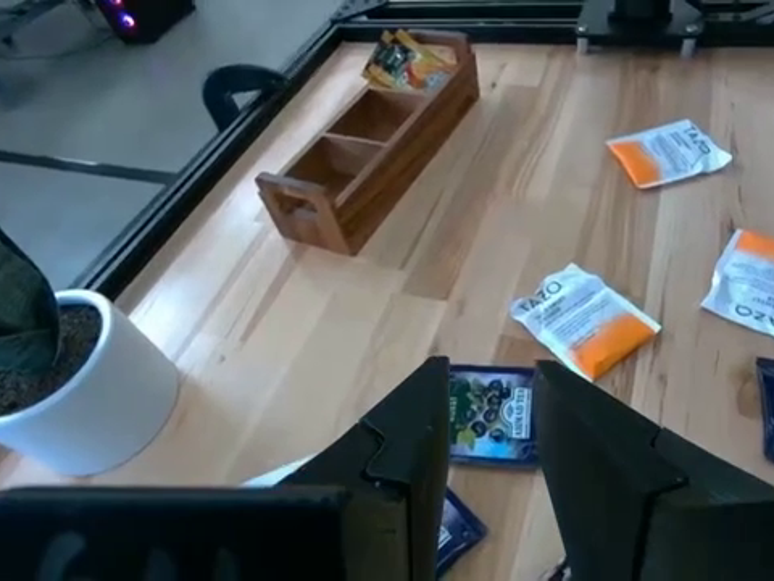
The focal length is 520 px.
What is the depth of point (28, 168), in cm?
238.7
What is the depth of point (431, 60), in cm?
50.8
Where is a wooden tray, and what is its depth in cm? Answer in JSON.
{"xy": [405, 137], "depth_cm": 44.2}
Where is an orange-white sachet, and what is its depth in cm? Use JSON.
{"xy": [581, 317], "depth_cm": 34.8}
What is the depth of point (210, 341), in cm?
38.7
